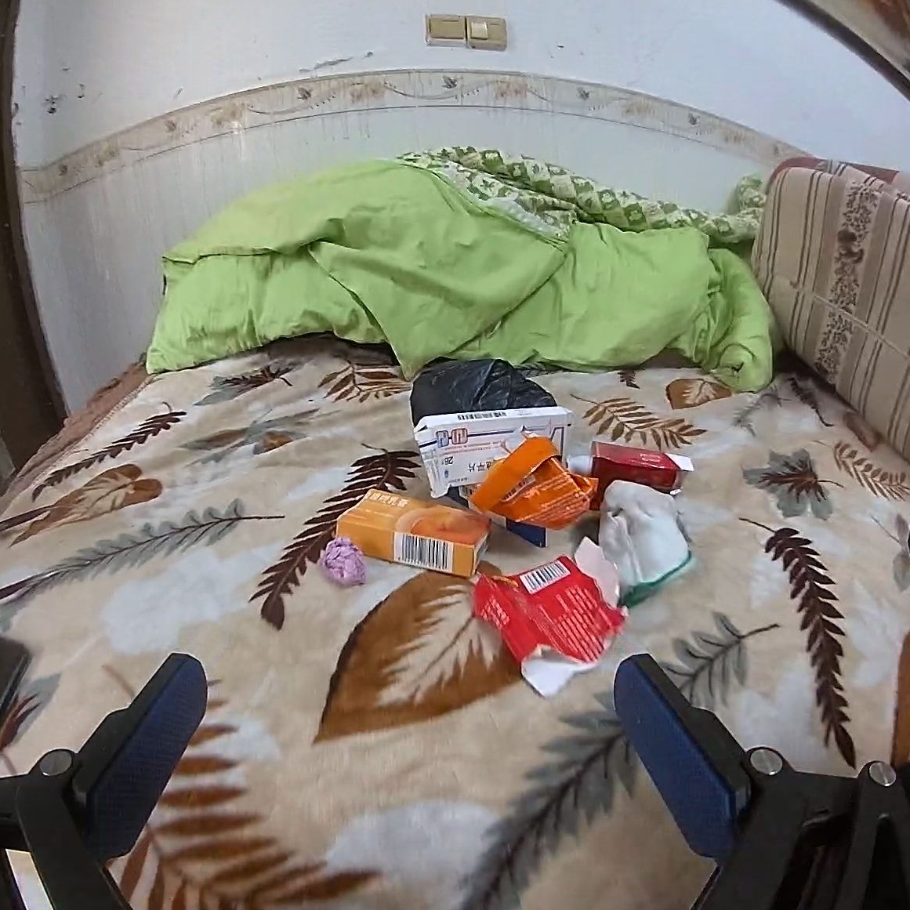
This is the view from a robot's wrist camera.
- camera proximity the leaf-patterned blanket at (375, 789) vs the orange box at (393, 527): The leaf-patterned blanket
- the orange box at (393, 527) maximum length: 0.105 metres
